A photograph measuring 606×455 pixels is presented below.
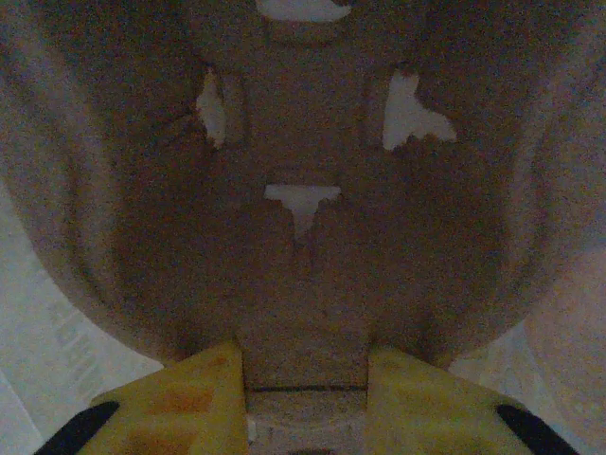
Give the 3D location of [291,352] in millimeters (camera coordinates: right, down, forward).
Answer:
(-2, 28, 82)

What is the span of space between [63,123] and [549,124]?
0.084 m

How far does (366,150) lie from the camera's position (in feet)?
0.342

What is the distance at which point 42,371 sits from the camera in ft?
0.472

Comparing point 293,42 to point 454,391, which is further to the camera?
point 293,42

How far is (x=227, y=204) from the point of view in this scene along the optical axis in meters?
0.104

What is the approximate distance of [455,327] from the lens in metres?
0.082

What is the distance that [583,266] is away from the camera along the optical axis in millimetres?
120

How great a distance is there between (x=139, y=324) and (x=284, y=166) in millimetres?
55

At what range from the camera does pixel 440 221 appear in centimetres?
9.1

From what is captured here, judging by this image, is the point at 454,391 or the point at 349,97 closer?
the point at 454,391

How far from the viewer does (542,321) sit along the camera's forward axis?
130 mm

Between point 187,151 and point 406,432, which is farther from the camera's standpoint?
point 187,151

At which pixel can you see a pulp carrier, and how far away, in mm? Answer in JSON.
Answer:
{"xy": [303, 142], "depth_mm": 103}

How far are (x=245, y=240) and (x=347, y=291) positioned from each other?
0.030 meters

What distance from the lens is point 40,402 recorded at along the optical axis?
5.95 inches

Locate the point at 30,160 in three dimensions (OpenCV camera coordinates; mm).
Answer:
(-48, -12, 66)
